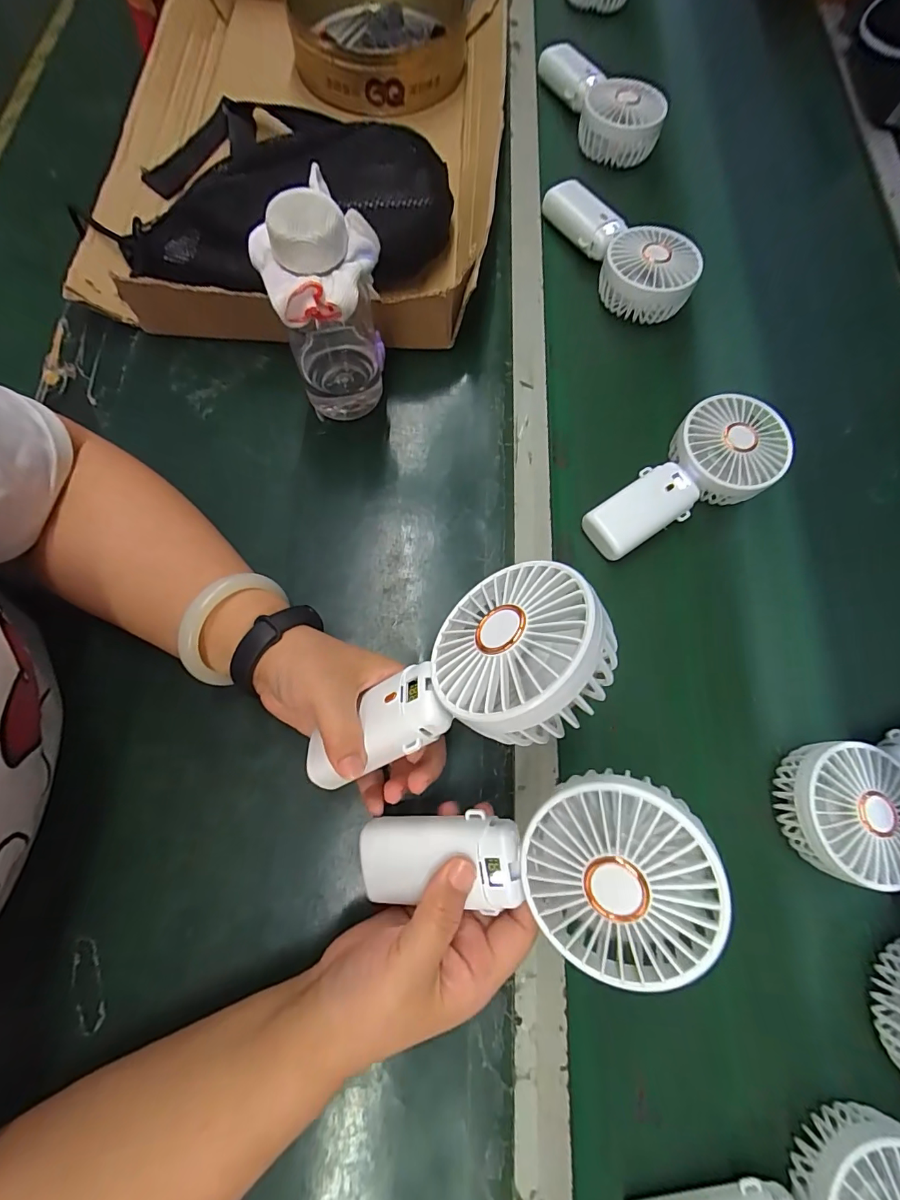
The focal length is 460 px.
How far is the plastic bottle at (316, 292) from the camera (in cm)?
33.0
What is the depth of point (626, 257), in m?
0.45
